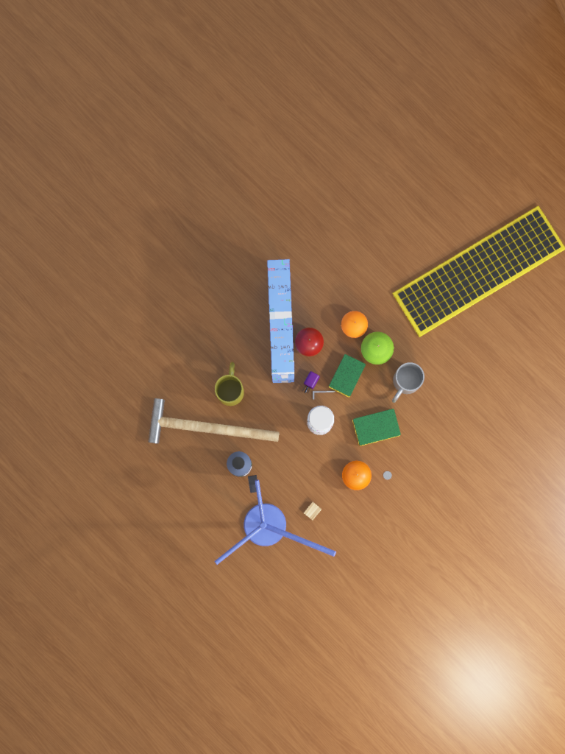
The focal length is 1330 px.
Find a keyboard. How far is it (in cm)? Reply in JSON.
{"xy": [478, 271], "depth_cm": 335.6}
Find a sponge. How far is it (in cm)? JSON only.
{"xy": [346, 375], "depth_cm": 331.4}
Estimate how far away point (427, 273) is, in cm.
335.6
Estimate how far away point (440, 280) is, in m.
3.351
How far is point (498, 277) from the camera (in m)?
3.354
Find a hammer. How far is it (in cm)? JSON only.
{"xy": [201, 426], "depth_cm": 330.7}
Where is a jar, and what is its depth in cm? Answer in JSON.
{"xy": [320, 420], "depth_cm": 319.9}
